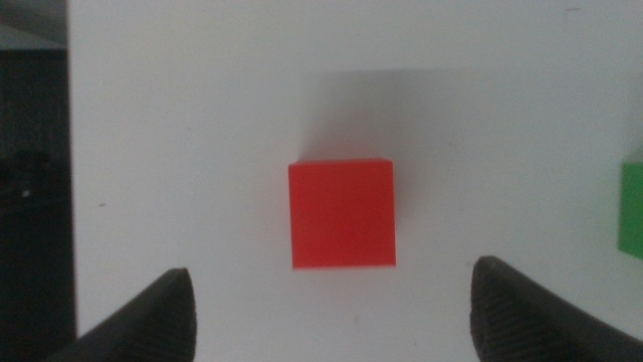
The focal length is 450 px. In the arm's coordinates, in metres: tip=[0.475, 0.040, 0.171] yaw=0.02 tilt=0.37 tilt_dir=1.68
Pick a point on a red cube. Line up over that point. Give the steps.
Red cube: pixel (342, 213)
Spot straight below the gripper: (341, 242)
Offset right in the picture ≈ 0.000 m
Offset up in the picture ≈ 0.013 m
Picture right, in the arm's axes = (cos(yaw), sin(yaw)) = (cos(0.02), sin(0.02)) = (1.000, 0.020)
Picture up, in the arm's axes = (-sin(yaw), cos(yaw)) = (-0.020, 1.000)
Move = offset right * picture right + offset up * picture up = 0.000 * (1.000, 0.020) + 0.013 * (-0.020, 1.000) = (0.000, 0.013) m
Target = tip + move = (0.475, 0.040) + (0.000, 0.013) = (0.475, 0.053) m
Distance to move = sqrt(0.000^2 + 0.013^2) = 0.013 m
Lined up to begin with (within 0.02 m)? 0.013 < 0.02, so yes
